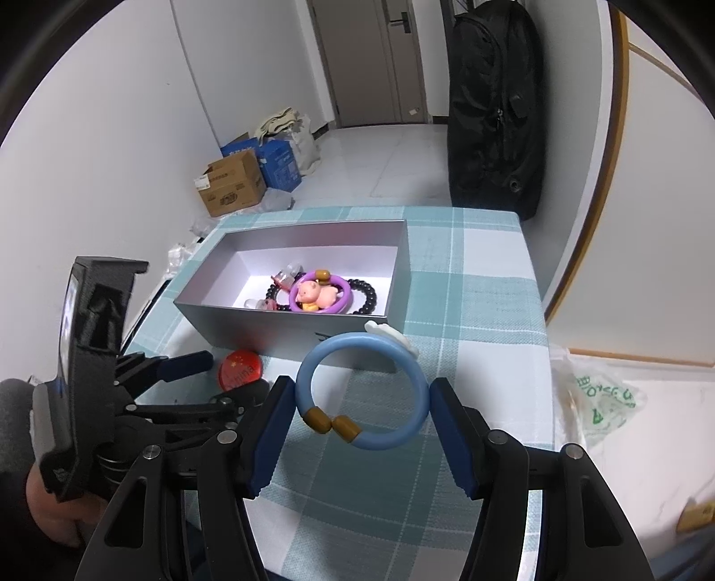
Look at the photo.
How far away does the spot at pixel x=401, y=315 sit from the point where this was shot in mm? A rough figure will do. 198
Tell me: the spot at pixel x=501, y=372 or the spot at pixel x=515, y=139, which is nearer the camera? spot at pixel x=501, y=372
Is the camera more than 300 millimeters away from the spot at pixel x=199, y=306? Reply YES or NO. NO
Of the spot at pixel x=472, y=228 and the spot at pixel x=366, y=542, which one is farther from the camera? spot at pixel x=472, y=228
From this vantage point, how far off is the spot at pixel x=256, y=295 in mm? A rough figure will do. 267
